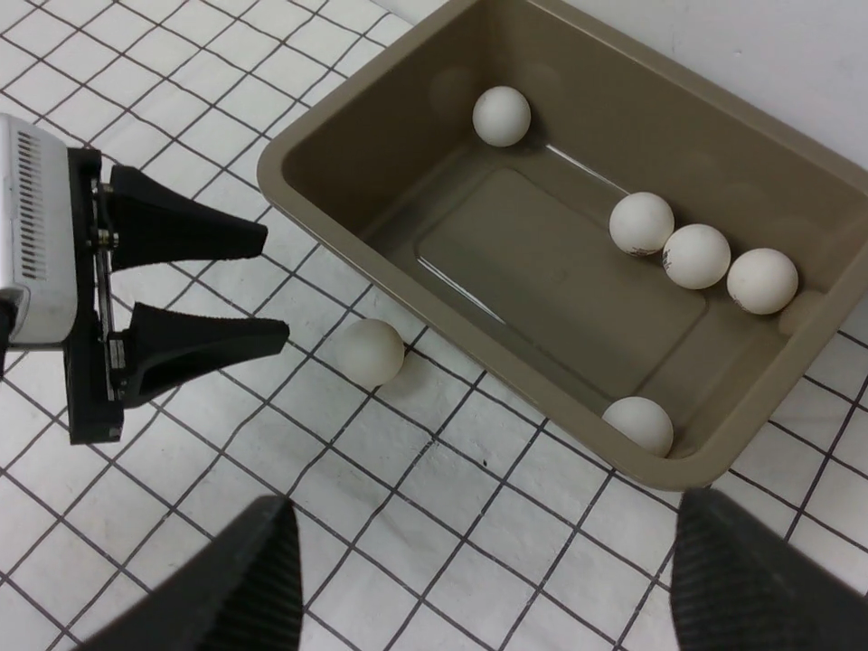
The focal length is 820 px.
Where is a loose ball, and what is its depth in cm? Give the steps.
Position in the image: (369, 353)
Opposite edges: (345, 328), (394, 377)
Size in pixels = √((394 − 345)² + (377 − 328)²) = 69 px
True size ≈ 4.1 cm
Distance = focal length × true size / size in pixels = 820 × 4.1 / 69 = 48.7 cm
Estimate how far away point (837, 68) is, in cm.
43.8
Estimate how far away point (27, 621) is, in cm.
42.8
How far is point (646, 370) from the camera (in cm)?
50.0
